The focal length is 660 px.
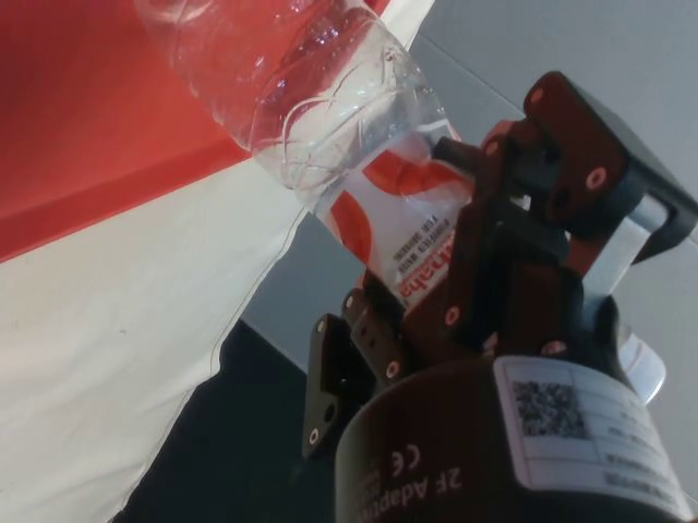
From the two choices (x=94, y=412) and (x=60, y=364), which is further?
(x=94, y=412)

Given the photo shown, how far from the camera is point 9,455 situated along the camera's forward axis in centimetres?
48.0

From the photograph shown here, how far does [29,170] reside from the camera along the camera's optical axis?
10.41 inches

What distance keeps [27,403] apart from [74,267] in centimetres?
13.5

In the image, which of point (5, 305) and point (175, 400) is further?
point (175, 400)

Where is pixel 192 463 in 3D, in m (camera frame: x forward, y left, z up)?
(1.080, 0.256, -0.309)

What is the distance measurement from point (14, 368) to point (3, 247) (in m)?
0.157

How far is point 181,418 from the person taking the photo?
1.061m

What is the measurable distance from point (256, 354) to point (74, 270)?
31.22 inches

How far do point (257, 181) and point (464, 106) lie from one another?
2.050ft

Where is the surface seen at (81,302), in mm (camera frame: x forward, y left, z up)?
(403, 162, -18)

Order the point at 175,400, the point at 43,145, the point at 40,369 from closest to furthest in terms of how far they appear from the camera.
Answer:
1. the point at 43,145
2. the point at 40,369
3. the point at 175,400

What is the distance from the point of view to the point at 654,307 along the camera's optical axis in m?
1.019

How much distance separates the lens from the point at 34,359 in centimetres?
40.2

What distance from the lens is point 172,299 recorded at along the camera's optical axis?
0.546 m

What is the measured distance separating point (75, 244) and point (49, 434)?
0.802ft

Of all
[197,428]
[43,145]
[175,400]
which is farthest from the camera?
[197,428]

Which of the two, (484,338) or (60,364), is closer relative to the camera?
(484,338)

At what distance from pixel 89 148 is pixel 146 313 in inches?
9.84

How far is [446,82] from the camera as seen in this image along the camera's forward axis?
1057mm

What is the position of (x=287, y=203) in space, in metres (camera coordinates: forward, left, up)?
(0.640, 0.061, 0.068)

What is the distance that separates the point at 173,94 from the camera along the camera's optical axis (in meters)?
0.317

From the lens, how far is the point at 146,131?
0.319 m
